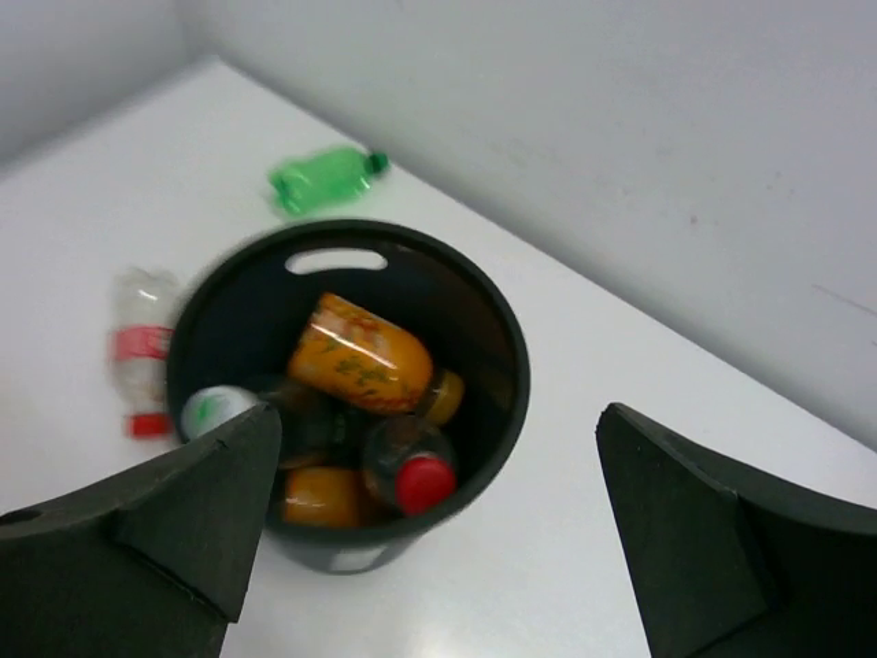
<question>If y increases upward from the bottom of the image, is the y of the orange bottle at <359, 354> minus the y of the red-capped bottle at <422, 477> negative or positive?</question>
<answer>positive</answer>
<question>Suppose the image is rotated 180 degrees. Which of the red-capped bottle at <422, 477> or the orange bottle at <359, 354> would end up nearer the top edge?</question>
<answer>the red-capped bottle</answer>
